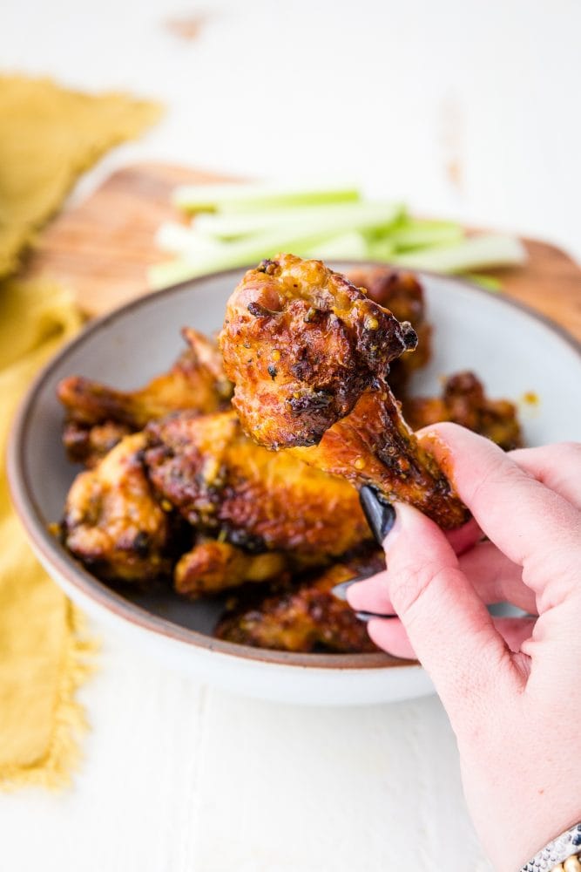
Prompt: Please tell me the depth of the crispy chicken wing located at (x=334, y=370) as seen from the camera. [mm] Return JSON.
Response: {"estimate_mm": 326}

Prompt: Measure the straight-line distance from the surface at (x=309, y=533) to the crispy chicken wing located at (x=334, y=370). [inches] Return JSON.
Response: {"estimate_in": 4.0}

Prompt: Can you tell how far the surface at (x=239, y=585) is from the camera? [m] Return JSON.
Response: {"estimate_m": 0.432}

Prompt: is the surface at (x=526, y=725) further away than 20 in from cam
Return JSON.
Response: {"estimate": false}

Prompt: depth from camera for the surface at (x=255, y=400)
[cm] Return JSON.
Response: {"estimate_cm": 33.9}

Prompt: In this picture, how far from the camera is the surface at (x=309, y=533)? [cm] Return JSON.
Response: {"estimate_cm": 41.5}

